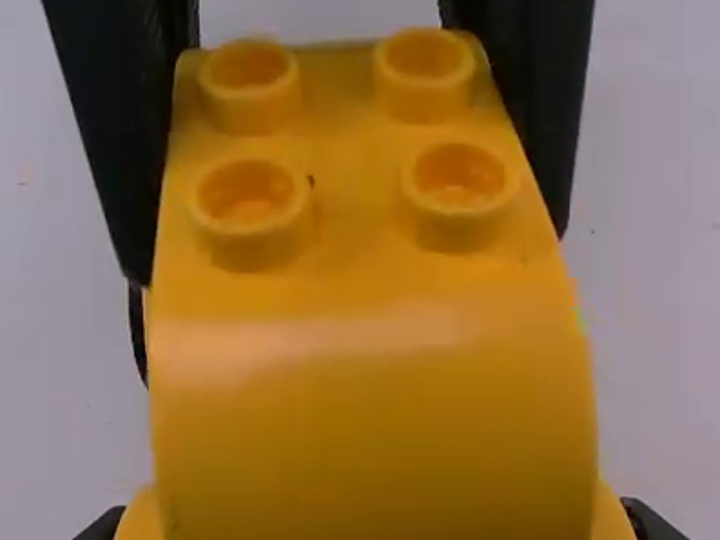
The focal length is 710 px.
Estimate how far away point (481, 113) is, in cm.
6.8
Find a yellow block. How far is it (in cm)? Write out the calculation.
Pixel: (372, 377)
Edges: (147, 334), (573, 299)
Apparent size = sqrt((573 - 147)^2 + (334 - 299)^2) = 427 px
Real size: about 3.4 cm
Distance from the camera = focal length * real size / apparent size = 710 * 3.4 / 427 = 5.7 cm
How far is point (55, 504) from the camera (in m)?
0.109
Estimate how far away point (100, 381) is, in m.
0.123
